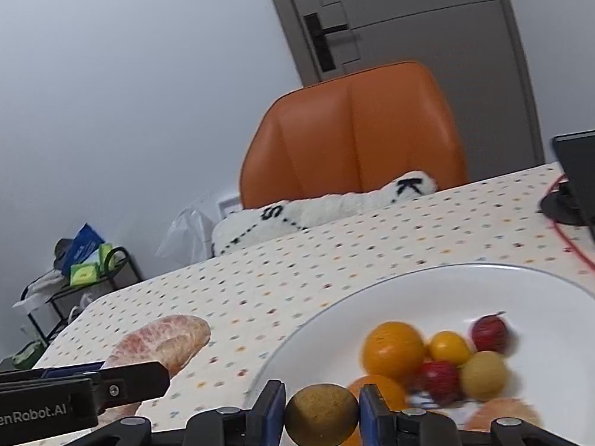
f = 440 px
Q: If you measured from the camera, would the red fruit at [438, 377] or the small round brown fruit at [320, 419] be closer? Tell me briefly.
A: The small round brown fruit.
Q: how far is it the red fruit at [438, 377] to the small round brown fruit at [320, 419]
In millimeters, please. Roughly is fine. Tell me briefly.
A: Looks like 119 millimeters.
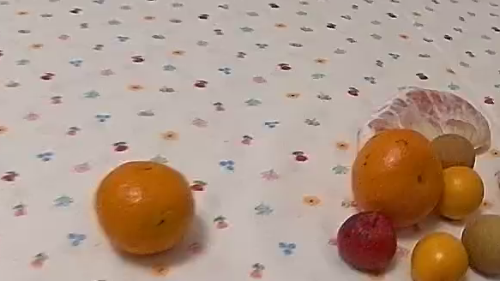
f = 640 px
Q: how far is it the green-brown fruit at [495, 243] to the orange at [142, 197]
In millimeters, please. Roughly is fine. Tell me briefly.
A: Looks like 146 millimeters.
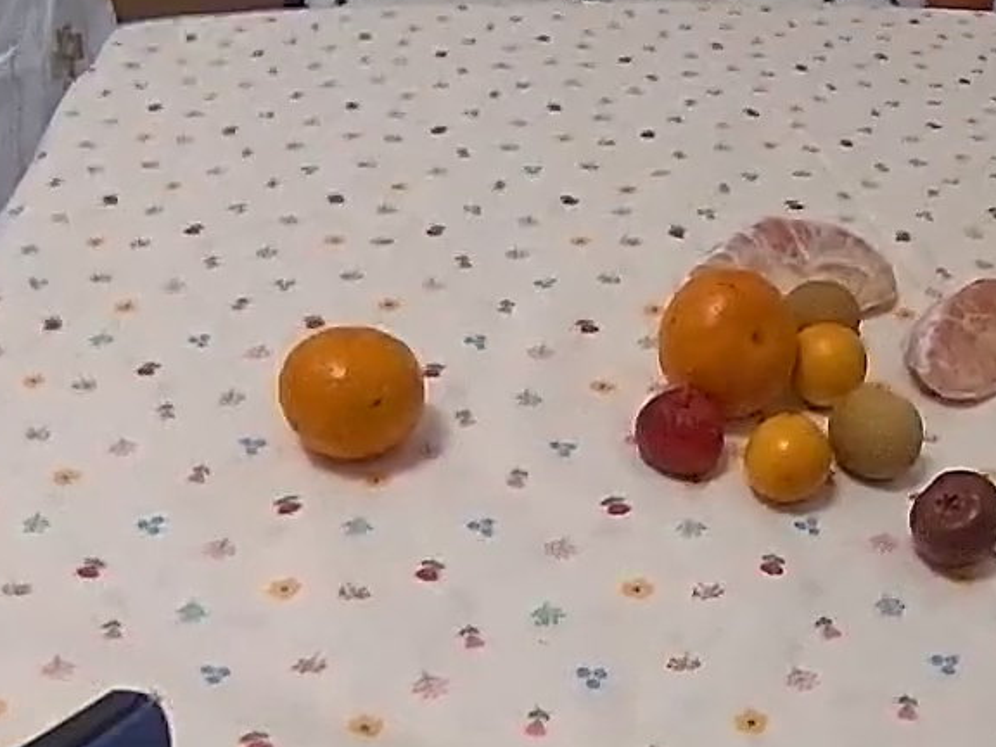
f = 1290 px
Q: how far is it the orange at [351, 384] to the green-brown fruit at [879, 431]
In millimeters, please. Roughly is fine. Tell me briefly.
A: Looks like 146 millimeters.
